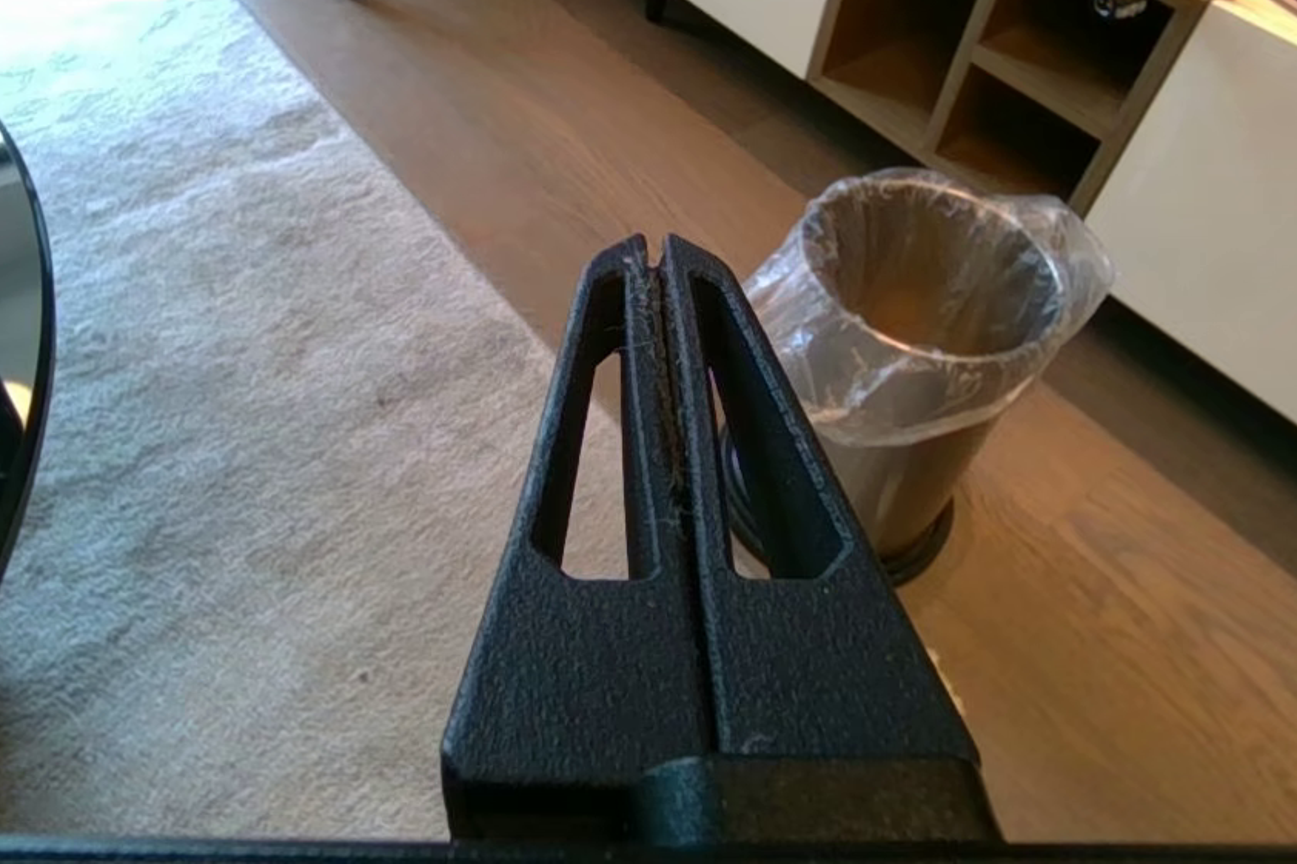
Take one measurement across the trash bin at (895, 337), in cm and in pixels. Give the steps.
True size ~ 19.5 cm
Edges: (771, 256), (1004, 409)
Size in pixels = sqrt((1004 - 771)**2 + (409 - 256)**2) = 279 px
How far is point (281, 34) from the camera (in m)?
1.481
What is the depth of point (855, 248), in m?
0.833
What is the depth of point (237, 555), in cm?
89.2
